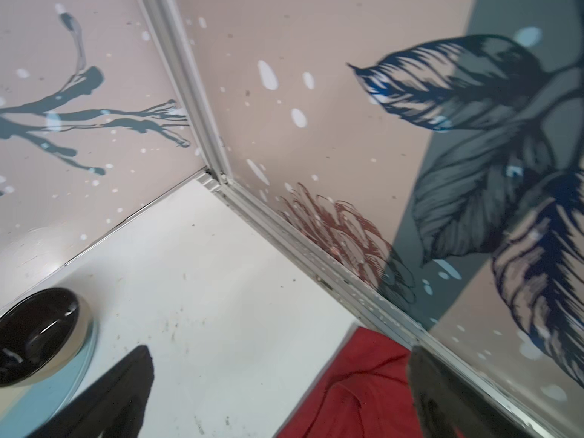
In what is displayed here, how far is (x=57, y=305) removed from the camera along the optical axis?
1.141ft

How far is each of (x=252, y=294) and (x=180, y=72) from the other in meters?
0.378

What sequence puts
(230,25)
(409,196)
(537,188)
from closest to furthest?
(537,188) → (409,196) → (230,25)

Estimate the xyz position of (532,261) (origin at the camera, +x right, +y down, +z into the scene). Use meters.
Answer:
(0.200, 0.033, 0.223)

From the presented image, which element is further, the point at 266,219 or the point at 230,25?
the point at 266,219

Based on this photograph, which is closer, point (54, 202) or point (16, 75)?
point (16, 75)

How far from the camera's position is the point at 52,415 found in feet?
1.002

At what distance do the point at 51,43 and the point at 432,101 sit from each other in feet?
1.639

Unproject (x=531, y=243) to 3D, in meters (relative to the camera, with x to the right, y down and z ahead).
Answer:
(0.193, 0.018, 0.216)

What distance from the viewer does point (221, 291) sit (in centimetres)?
39.7

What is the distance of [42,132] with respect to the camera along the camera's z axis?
37.8 cm

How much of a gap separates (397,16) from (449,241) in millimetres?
198

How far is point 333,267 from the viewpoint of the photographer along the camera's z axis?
459mm

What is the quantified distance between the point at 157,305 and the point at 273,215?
26.0cm

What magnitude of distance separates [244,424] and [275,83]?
15.07 inches

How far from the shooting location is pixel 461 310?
1.027ft

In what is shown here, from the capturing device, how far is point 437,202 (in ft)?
0.832

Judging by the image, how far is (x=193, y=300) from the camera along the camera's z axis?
15.40 inches

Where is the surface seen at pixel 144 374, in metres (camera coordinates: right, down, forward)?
(-0.053, 0.052, 0.089)

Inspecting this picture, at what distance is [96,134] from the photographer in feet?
1.419

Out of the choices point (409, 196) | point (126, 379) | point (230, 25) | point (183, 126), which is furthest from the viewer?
point (183, 126)

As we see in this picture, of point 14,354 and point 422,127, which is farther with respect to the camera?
point 14,354

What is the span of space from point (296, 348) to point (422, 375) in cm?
27.8
